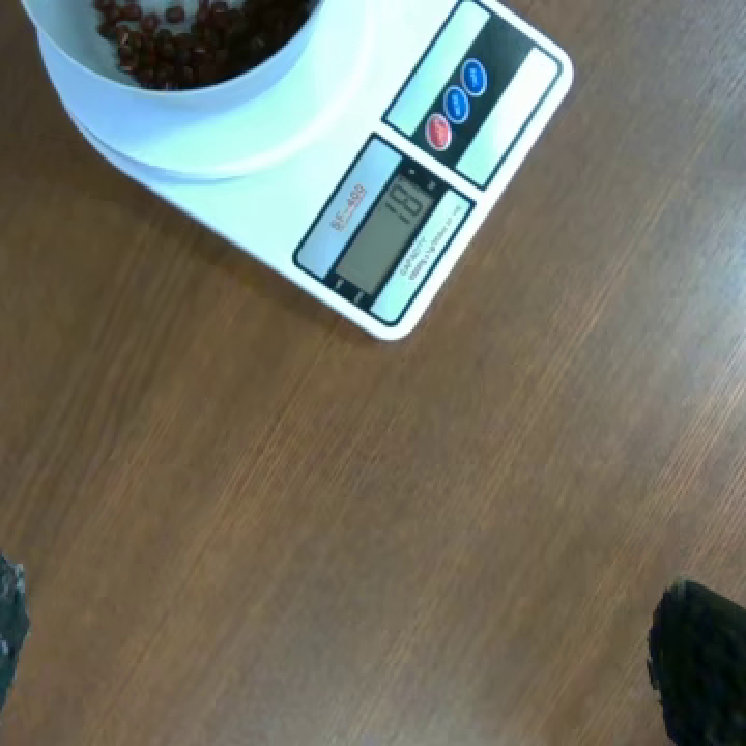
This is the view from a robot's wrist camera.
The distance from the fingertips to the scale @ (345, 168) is 23.4 centimeters.
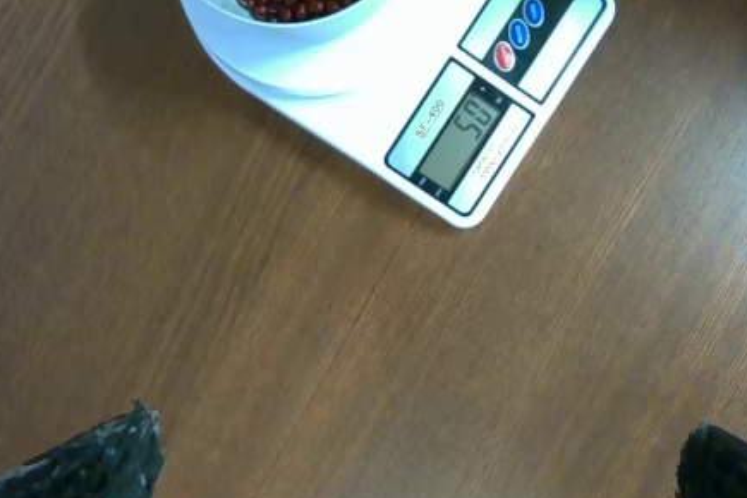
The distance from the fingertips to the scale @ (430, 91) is 23.4 centimeters.
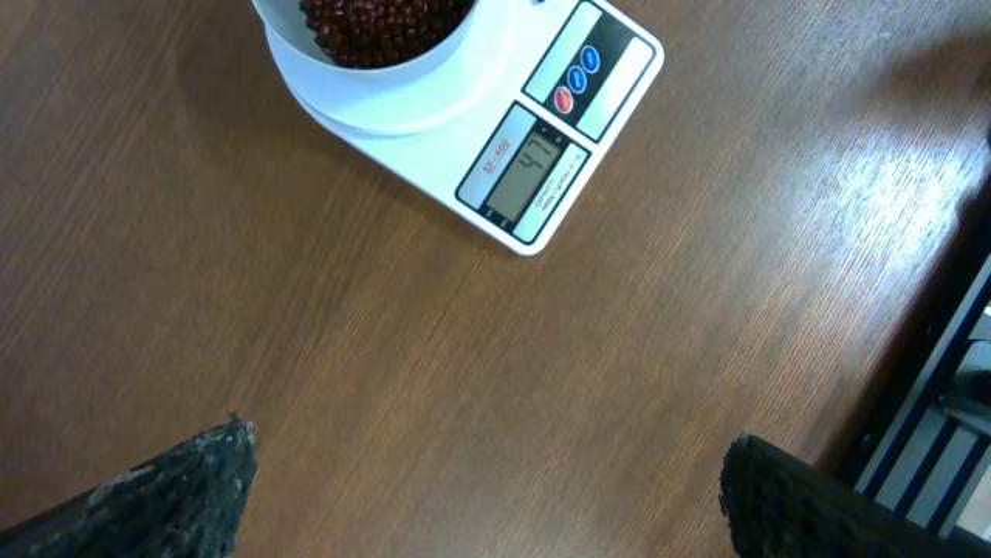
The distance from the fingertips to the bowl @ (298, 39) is 23.6 centimeters.
